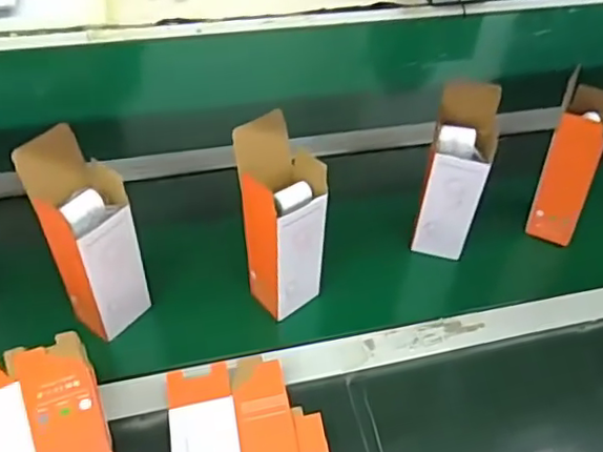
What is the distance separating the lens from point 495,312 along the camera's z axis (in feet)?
2.47

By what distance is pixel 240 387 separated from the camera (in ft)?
2.14

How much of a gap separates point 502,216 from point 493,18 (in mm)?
601

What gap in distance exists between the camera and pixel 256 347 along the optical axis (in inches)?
30.68

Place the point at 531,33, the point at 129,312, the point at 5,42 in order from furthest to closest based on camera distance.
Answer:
the point at 531,33 > the point at 5,42 > the point at 129,312

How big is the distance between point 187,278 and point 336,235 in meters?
0.27

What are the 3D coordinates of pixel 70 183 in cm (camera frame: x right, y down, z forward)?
(-22.3, -4.2, 62.2)

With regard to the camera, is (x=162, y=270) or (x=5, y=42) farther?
(x=5, y=42)

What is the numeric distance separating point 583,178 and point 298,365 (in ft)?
1.38

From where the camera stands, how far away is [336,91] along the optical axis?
201.6 centimetres

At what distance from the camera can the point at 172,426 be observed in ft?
2.06

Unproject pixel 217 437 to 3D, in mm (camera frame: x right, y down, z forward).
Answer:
(-78, 200, 623)

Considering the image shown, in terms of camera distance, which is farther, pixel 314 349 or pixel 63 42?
pixel 63 42

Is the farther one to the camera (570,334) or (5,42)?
(5,42)

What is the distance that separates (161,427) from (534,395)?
0.39 metres

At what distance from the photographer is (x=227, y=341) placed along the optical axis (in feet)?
2.56

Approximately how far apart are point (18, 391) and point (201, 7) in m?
0.84

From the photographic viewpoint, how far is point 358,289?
0.95 m

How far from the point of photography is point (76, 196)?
24.34 inches

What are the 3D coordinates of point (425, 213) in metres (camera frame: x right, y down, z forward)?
(0.151, -0.015, 0.759)

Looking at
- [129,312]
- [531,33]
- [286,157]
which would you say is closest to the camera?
[286,157]

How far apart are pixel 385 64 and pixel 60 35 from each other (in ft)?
3.33

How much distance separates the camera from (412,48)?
1776 mm
